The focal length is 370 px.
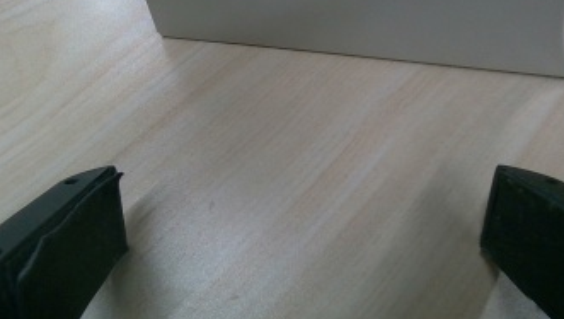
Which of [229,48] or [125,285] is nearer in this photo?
[125,285]

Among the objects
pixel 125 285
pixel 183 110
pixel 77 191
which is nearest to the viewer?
pixel 77 191

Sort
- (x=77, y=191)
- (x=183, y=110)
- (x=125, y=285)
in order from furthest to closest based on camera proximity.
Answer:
(x=183, y=110), (x=125, y=285), (x=77, y=191)

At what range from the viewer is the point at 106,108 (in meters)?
0.116

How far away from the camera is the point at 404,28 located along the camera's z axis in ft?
0.383

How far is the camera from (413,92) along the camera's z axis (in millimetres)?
123

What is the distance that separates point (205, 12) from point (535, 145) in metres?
0.112

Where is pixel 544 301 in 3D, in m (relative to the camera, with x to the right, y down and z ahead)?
(0.051, 0.028, 0.074)

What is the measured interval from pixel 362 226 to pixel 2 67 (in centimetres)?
12.9

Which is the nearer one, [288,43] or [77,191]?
[77,191]

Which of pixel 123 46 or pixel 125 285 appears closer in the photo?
pixel 125 285

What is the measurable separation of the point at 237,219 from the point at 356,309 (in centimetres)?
3.8

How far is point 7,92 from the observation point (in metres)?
0.117

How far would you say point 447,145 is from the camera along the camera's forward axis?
115 millimetres

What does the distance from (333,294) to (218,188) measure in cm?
4.2

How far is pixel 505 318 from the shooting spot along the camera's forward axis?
9.3 cm

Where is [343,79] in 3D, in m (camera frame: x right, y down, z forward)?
(0.020, -0.027, 0.124)

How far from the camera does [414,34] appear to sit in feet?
0.388

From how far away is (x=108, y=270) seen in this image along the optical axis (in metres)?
0.081

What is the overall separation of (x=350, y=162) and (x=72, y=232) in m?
0.075

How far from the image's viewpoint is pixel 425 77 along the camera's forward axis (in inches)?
4.96

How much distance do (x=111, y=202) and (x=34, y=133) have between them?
53mm

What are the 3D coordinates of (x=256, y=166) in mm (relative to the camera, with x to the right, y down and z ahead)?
(-8, 2, 109)
